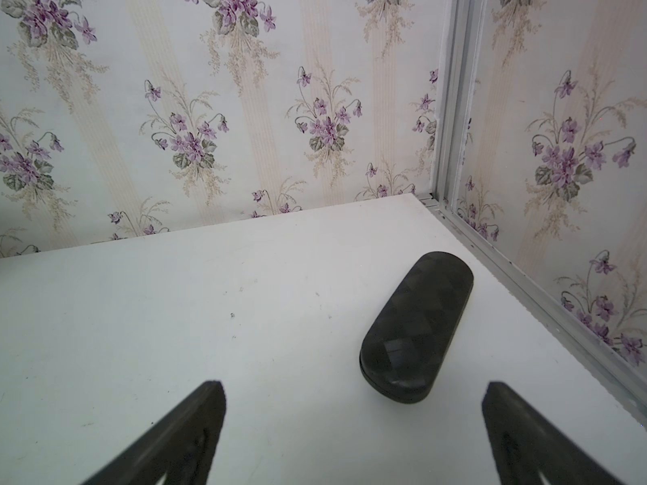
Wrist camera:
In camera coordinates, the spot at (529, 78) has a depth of 32.2 centimeters.
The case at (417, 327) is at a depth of 21.6 centimeters.
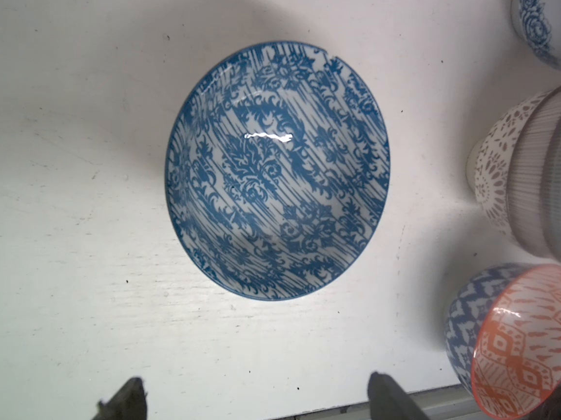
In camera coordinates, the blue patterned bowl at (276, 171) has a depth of 20.8 centimeters.
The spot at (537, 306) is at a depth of 29.4 centimeters.
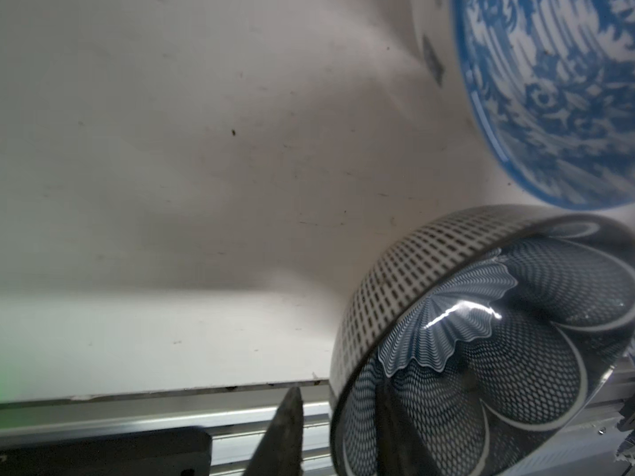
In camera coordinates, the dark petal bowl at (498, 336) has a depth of 13.2 centimeters.
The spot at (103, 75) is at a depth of 8.4 centimeters.
